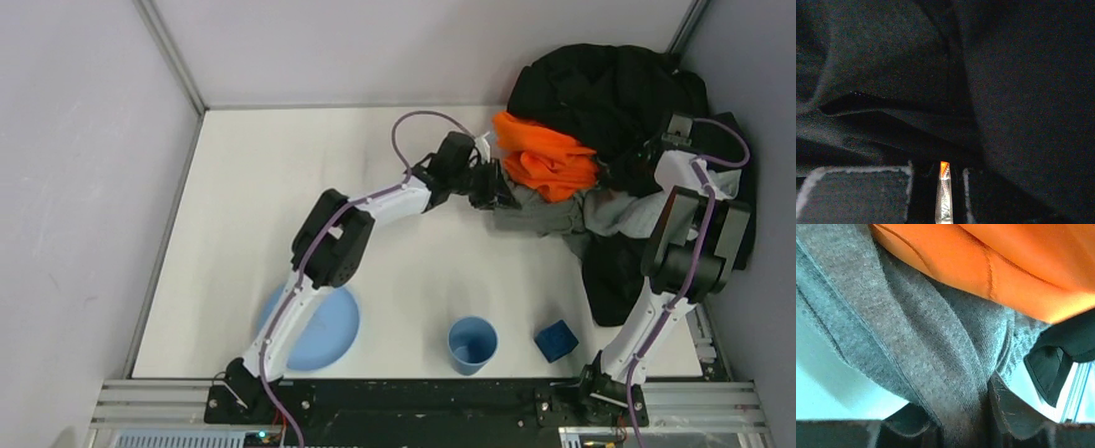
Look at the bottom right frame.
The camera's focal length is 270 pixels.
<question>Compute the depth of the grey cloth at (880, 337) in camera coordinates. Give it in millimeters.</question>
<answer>94</answer>
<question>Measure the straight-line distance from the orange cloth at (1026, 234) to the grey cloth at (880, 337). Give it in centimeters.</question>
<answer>6.2</answer>
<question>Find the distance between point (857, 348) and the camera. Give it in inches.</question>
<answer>4.0</answer>
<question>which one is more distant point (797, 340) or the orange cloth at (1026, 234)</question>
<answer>point (797, 340)</answer>
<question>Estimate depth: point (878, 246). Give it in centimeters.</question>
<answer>11.2</answer>
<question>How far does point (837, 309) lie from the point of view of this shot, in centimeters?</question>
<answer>10.1</answer>
